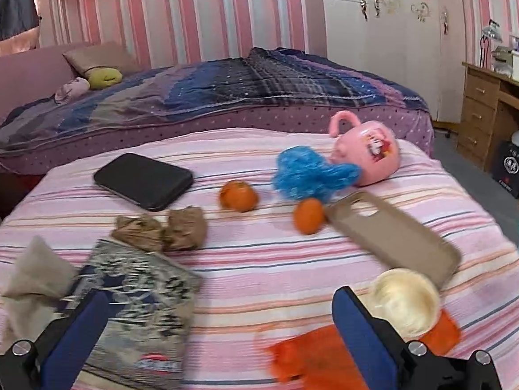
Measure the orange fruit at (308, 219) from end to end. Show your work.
Physical size ≈ 3.5 cm
Endpoints: (304, 199), (312, 234)
Size in the image = √((312 - 304)² + (234 - 199)²) = 36 px
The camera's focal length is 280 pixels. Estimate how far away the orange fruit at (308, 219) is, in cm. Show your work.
Distance from the camera = focal length · physical size / size in the image = 280 · 3.5 / 36 = 27.2 cm
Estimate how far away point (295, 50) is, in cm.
222.5
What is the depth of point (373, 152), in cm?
28.3
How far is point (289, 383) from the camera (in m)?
0.146
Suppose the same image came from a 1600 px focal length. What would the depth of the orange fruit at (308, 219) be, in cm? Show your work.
Distance from the camera = focal length · physical size / size in the image = 1600 · 3.5 / 36 = 155.6 cm
